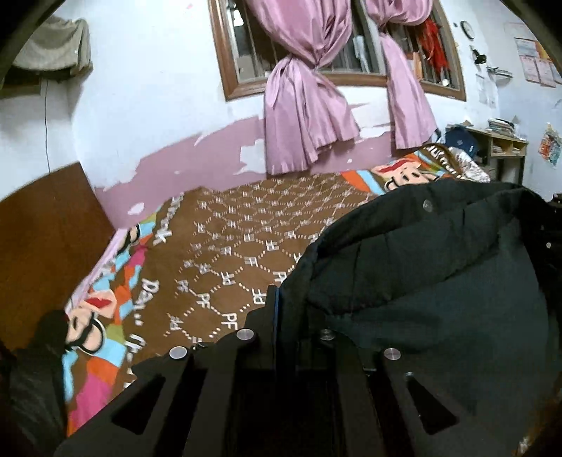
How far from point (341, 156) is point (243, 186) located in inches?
20.44

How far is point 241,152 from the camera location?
921 mm

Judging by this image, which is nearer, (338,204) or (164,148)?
(338,204)

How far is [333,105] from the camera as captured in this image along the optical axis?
2.733ft

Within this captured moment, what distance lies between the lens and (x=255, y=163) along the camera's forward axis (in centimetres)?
96.0

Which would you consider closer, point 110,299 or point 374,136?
point 110,299

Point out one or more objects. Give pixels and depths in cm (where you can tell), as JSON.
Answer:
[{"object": "brown patterned cover", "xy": [239, 246], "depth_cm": 47.4}, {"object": "large black garment", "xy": [439, 281]}, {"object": "wooden headboard", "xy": [42, 239]}, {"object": "desk", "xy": [499, 148]}]

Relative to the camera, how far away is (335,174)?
831mm

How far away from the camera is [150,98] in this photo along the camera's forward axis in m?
0.679

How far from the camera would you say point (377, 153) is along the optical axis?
1027mm

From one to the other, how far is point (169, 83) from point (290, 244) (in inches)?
35.42

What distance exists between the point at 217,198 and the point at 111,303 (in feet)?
1.627

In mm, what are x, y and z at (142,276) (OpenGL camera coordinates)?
(-394, -111, -494)

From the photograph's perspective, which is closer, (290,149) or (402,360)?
(402,360)

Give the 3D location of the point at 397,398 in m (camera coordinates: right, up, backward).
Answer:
(0.032, -0.045, -0.041)

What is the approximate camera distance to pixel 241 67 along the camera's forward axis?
763 mm

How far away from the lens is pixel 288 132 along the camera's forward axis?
33.73 inches

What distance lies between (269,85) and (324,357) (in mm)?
987
